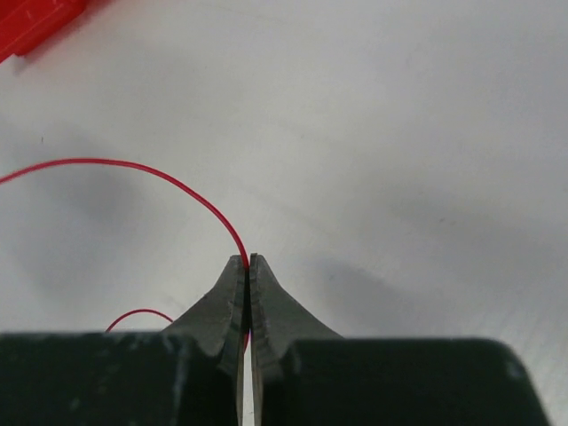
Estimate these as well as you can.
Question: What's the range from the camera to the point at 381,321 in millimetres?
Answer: 212 millimeters.

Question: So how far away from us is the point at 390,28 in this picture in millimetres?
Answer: 249 millimeters.

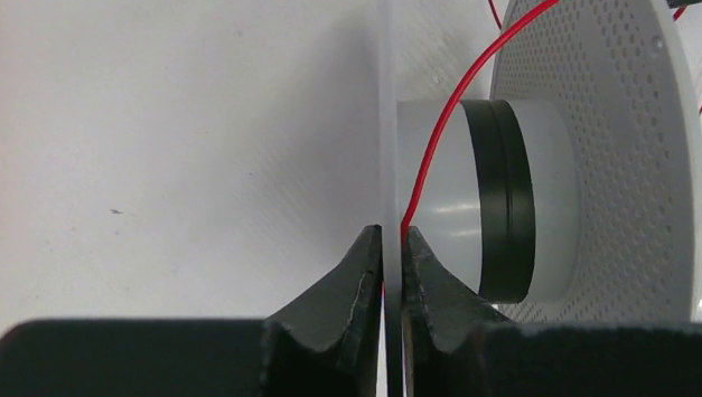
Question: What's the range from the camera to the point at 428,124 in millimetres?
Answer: 161 millimeters.

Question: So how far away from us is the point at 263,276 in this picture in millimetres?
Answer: 319 millimeters.

